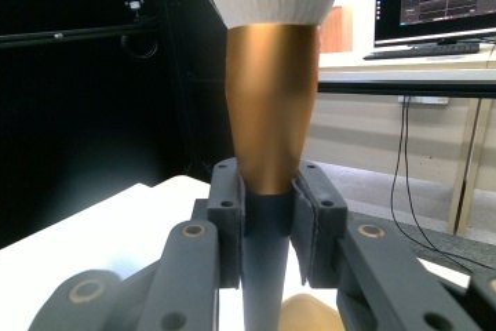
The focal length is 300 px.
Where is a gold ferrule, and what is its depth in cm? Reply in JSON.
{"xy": [272, 50], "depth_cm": 7.3}
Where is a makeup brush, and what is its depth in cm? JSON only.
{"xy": [269, 99], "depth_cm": 7.8}
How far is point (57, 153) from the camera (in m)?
1.13
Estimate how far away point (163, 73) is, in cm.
144.6
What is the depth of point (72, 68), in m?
1.14
